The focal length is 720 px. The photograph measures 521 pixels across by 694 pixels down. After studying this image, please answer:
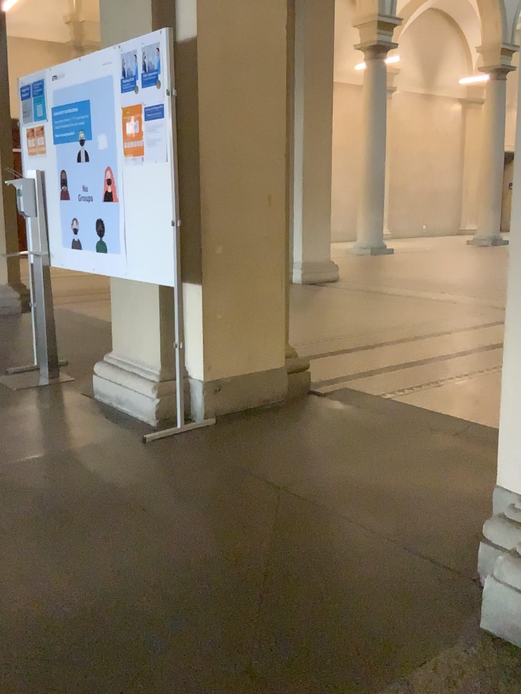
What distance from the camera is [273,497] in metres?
2.85

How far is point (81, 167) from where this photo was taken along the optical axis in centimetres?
409

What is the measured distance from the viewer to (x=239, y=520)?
104 inches

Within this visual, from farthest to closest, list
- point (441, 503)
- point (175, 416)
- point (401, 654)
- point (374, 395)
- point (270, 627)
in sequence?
point (374, 395) → point (175, 416) → point (441, 503) → point (270, 627) → point (401, 654)

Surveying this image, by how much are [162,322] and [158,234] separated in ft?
1.50

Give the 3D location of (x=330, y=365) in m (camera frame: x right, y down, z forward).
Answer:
(0.47, 0.13, 4.84)

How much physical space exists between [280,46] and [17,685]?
3.14 meters

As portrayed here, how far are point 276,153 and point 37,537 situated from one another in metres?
2.30

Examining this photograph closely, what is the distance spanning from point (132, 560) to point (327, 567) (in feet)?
2.06

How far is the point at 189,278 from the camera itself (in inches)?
148

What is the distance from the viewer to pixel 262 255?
3891 millimetres

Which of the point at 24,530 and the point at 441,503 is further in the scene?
the point at 441,503

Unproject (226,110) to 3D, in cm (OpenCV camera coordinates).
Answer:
(-17, -120, 358)

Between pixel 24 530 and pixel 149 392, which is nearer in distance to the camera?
pixel 24 530

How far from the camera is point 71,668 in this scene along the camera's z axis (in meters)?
1.83

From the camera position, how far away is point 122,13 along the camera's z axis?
3.68 meters

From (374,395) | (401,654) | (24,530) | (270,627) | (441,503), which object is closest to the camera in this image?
(401,654)

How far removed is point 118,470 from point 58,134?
7.08ft

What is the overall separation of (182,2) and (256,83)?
0.53m

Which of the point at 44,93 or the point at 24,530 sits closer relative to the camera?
the point at 24,530

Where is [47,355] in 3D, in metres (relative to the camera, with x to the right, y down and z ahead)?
(-1.38, 0.06, 4.67)

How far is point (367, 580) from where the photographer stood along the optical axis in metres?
2.23

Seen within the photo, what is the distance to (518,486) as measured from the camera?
212 cm
